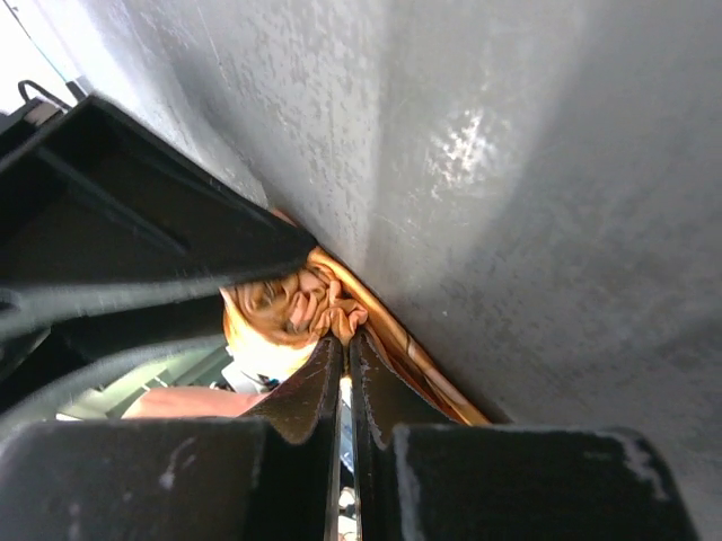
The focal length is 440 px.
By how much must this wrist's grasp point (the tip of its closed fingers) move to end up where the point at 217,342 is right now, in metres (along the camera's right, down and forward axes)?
(-0.048, 0.004, 0.010)

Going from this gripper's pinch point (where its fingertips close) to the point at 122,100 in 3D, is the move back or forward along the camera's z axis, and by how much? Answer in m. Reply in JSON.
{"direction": "forward", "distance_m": 0.133}

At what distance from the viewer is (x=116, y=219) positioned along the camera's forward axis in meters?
0.126

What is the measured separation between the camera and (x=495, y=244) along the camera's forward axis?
2.52 inches

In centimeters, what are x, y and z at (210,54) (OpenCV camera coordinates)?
(-3.7, -5.4, 10.8)

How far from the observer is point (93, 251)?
0.392 feet

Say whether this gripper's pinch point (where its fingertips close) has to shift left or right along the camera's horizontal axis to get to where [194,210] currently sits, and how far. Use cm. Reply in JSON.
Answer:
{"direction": "left", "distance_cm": 4.6}

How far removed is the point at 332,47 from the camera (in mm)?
66

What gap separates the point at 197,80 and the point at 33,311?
0.259ft

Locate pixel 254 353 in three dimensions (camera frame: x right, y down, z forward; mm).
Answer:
(-32, 24, 133)

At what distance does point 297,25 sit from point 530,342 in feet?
0.210

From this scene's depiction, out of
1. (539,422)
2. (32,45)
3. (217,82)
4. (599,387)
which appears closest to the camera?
(599,387)

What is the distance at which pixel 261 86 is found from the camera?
0.313 ft

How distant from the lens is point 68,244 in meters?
0.119

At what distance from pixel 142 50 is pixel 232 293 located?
0.100 metres

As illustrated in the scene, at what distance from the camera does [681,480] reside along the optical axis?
0.207 ft

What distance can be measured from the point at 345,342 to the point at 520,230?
0.251 feet

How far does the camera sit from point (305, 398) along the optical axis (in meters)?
0.086

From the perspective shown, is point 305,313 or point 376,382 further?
point 305,313

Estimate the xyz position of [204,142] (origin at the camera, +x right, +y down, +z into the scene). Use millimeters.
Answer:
(-61, -51, 172)

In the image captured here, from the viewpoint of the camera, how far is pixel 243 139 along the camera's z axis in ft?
0.423

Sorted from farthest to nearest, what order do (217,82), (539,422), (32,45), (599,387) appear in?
(32,45) > (217,82) > (539,422) > (599,387)

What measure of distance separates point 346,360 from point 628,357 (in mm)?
78

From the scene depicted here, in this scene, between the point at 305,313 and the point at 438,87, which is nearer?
the point at 438,87

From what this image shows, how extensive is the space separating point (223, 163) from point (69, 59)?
0.340 m

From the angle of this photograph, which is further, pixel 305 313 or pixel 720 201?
pixel 305 313

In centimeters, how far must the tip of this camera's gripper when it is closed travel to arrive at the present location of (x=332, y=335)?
2.0
